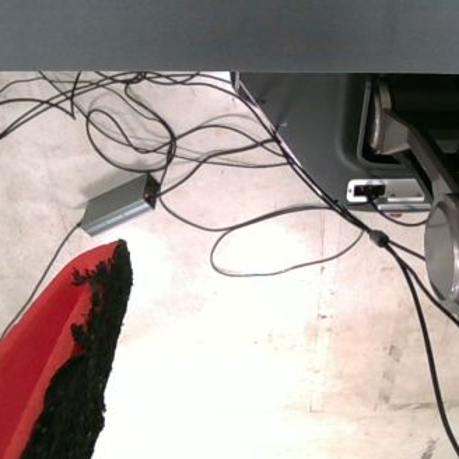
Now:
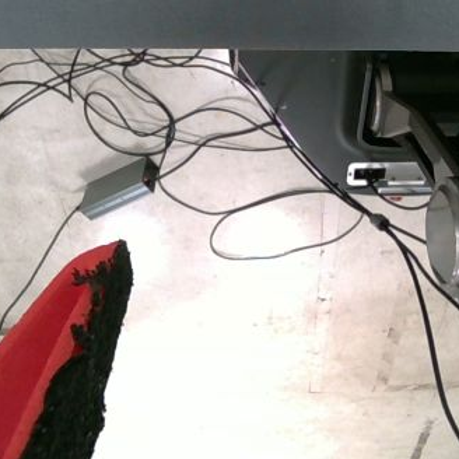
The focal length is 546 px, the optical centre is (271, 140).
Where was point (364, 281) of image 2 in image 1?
[365, 299]
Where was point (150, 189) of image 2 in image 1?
[151, 206]
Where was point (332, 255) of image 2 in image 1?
[332, 272]
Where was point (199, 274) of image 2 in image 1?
[199, 291]
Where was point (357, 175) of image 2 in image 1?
[357, 192]
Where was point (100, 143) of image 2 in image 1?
[101, 160]
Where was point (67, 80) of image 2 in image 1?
[70, 97]
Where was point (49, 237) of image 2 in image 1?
[50, 253]
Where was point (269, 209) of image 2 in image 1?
[269, 225]
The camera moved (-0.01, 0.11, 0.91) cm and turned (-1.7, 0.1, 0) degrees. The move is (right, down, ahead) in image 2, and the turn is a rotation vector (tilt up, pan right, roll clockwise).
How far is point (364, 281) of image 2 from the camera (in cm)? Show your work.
Match in image 1: (365, 299)
Lens distortion: small
Without the rotation = (365, 299) rotated by (1.7, -0.1, 0) degrees = (363, 282)
Shift in x = 363 - 364 = -1 px, too small to triangulate
Depth ≈ 179.0 cm
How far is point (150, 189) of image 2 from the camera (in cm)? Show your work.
Match in image 1: (151, 206)
Lens distortion: small
Without the rotation = (151, 206) rotated by (1.7, -0.1, 0) degrees = (150, 190)
Shift in y = 190 - 189 = 1 px, too small to triangulate
Depth ≈ 140.1 cm
